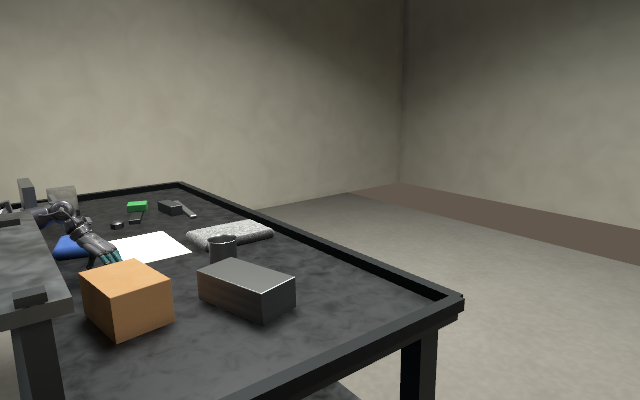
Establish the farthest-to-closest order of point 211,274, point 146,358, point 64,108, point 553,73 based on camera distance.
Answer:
1. point 553,73
2. point 64,108
3. point 211,274
4. point 146,358

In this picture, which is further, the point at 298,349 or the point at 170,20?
the point at 170,20

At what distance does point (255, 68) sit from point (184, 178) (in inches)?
60.44

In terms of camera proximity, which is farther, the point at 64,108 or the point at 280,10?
the point at 280,10

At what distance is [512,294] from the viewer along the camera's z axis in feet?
10.356

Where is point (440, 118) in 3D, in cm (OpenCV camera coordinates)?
(170.2, -115.1, 627.4)

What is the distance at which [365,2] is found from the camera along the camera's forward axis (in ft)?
19.821

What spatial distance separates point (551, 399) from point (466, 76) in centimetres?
462.1

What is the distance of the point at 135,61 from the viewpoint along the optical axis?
443.2 cm

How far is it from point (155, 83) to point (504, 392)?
13.607 ft

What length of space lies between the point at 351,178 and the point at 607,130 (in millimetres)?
3157

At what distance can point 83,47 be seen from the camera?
4.141 meters

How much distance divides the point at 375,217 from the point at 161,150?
2.479m

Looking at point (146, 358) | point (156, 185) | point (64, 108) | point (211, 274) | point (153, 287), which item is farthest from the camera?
point (64, 108)

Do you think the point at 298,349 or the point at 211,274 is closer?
the point at 298,349

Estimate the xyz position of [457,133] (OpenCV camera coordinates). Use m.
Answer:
(1.884, -0.911, 6.088)

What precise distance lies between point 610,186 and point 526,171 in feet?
3.027

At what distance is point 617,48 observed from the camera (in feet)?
14.561

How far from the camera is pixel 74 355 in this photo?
100.9 centimetres

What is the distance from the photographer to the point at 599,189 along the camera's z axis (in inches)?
187.86

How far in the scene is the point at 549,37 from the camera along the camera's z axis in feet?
16.197

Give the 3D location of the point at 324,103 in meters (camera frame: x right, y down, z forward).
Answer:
(0.060, -1.288, 5.928)

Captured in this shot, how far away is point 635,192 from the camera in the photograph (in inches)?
177.49
